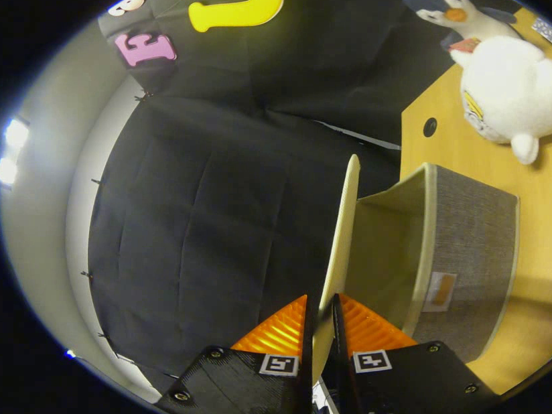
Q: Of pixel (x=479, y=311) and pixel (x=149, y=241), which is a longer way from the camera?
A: Pixel (x=149, y=241)
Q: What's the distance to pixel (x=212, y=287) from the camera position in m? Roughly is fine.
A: 0.90 metres
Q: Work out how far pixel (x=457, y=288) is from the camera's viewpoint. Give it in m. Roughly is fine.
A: 0.13 metres
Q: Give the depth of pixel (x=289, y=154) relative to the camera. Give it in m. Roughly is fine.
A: 0.97 metres
